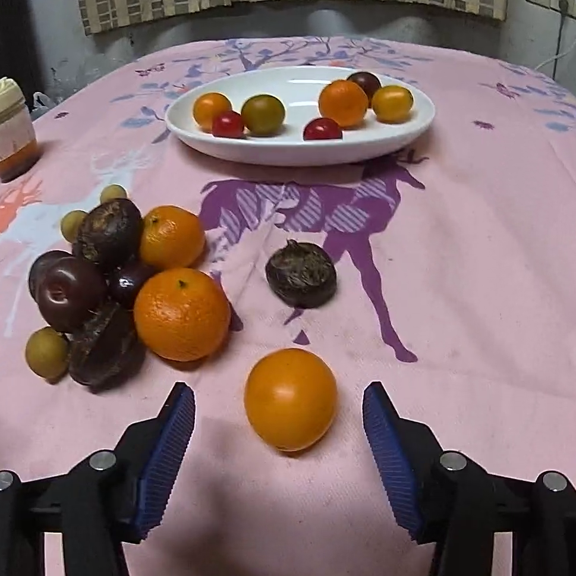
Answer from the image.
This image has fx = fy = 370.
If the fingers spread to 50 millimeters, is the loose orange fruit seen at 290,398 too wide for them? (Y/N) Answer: N.
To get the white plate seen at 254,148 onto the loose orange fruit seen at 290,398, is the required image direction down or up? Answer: Down.
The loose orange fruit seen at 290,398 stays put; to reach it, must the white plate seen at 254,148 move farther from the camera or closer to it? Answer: Closer.
